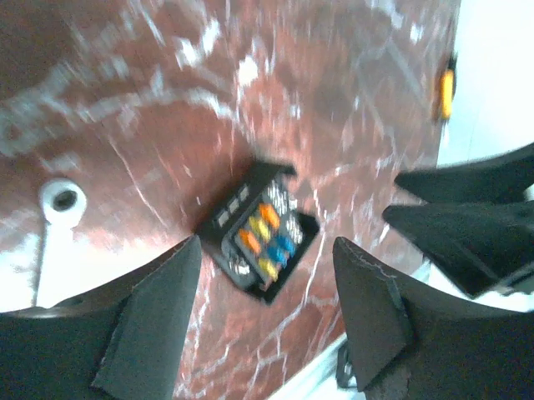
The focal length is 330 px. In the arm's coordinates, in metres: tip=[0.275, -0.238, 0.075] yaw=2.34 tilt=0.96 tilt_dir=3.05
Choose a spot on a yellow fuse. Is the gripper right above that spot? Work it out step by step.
Yellow fuse: at (265, 264)
Where the gripper would land: (157, 201)
Offset right in the image ≈ 0.065 m
Offset up in the image ≈ -0.060 m
Image right, in the arm's axes = (cos(yaw), sin(yaw)) = (cos(2.34), sin(2.34)) = (-0.696, 0.718)
Image up, in the arm's axes = (-sin(yaw), cos(yaw)) = (-0.718, -0.696)
Move = offset right · image right + offset up · image up = 0.065 · (-0.696, 0.718) + (-0.060) · (-0.718, -0.696) = (-0.002, 0.088) m
Target = tip + move = (0.275, -0.238) + (-0.002, 0.088) = (0.273, -0.150) m
Length of the move = √((-0.002)² + 0.088²) = 0.088 m
Lined up (within 0.02 m)? 0.088 ≥ 0.02, so no
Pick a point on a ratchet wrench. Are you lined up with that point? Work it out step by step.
Ratchet wrench: at (62, 199)
Where the gripper would land: (157, 201)
Offset right in the image ≈ -0.053 m
Offset up in the image ≈ 0.014 m
Image right, in the arm's axes = (cos(yaw), sin(yaw)) = (cos(2.34), sin(2.34)) = (-0.696, 0.718)
Image up, in the arm's axes = (-sin(yaw), cos(yaw)) = (-0.718, -0.696)
Move = offset right · image right + offset up · image up = -0.053 · (-0.696, 0.718) + 0.014 · (-0.718, -0.696) = (0.027, -0.048) m
Target = tip + move = (0.275, -0.238) + (0.027, -0.048) = (0.302, -0.286) m
Length of the move = √(0.027² + (-0.048)²) = 0.055 m
Lined up (within 0.02 m)? 0.055 ≥ 0.02, so no
